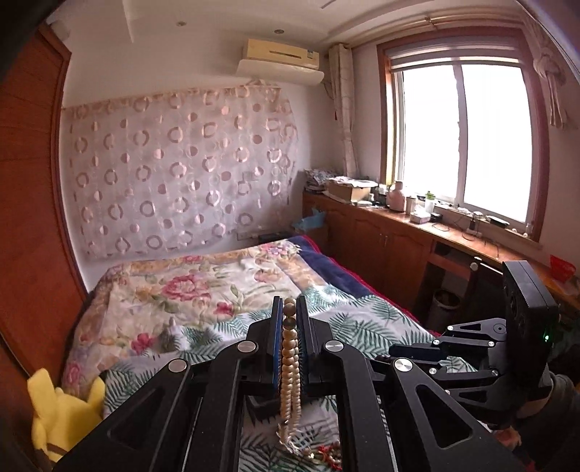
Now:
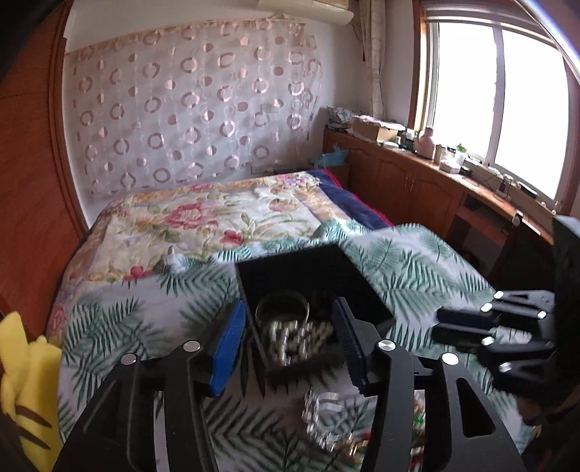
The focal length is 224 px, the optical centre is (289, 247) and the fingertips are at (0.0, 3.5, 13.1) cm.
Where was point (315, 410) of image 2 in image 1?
[286, 432]
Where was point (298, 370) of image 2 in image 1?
[275, 409]
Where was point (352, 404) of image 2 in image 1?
[310, 429]
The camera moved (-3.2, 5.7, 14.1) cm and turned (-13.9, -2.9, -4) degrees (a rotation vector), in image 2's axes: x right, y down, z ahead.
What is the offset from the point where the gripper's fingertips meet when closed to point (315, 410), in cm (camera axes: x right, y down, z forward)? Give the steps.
In image 1: (286, 432)
Lens distortion: too large to triangulate
Estimated depth ≈ 16.4 cm
Right of the camera ≈ 2.3 cm
Down from the camera ≈ 14.9 cm
From the fingertips = (right, down, depth) − fingertips = (2.3, 14.9, 16.4) − (0.0, 3.5, 13.1) = (2.3, 11.4, 3.3) cm
If I closed now, would that point be between the fingertips? no
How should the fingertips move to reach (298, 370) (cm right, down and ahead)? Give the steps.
In image 1: (275, 409)
Lens distortion: too large to triangulate
Estimated depth ≈ 16.8 cm
Right of the camera ≈ 0.7 cm
Down from the camera ≈ 10.4 cm
From the fingertips = (right, down, depth) − fingertips = (0.7, 10.4, 16.8) − (0.0, 3.5, 13.1) = (0.7, 6.9, 3.7) cm
If I closed now, would that point be between the fingertips? no
